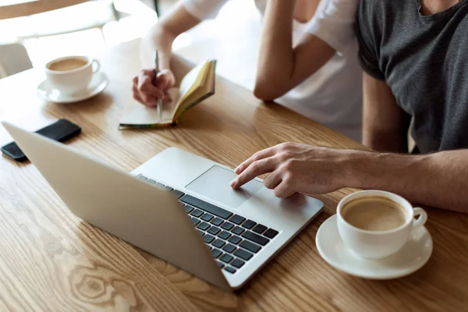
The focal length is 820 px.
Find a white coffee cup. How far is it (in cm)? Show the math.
Location: (378, 238)
Edges: (339, 234), (427, 219)
Span in the image = sqrt((427 - 339)^2 + (234 - 219)^2) = 89 px
Real span: about 11.0 cm
Depth = focal length * real span / span in the image = 820 * 11.0 / 89 = 101.3 cm
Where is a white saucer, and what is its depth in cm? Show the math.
Location: (368, 266)
Edges: (317, 247), (427, 260)
Span in the image = sqrt((427 - 317)^2 + (260 - 247)^2) = 111 px
Real span: about 14.3 cm
Depth = focal length * real span / span in the image = 820 * 14.3 / 111 = 105.6 cm
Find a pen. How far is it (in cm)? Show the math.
Location: (154, 83)
Edges: (156, 50), (160, 121)
Span in the image = sqrt((160 - 156)^2 + (121 - 50)^2) = 71 px
Real span: about 12.9 cm
Depth = focal length * real span / span in the image = 820 * 12.9 / 71 = 149.0 cm
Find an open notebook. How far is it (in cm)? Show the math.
Location: (179, 102)
Edges: (119, 129), (214, 75)
Span in the image = sqrt((214 - 119)^2 + (129 - 75)^2) = 109 px
Real span: about 19.6 cm
Depth = focal length * real span / span in the image = 820 * 19.6 / 109 = 147.4 cm
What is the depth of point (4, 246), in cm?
117.4
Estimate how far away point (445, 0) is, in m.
1.33
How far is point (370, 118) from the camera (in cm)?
166.1
